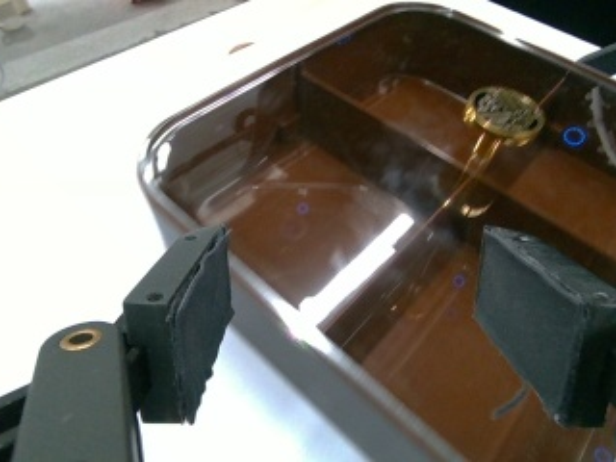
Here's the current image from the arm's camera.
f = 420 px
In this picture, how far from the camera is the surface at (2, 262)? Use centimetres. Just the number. 22.7
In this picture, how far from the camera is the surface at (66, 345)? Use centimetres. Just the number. 6.6
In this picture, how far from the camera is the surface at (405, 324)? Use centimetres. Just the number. 21.4
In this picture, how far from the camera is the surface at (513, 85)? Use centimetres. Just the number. 29.2
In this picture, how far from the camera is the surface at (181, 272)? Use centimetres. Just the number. 7.8
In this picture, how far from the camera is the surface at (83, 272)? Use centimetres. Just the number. 22.6
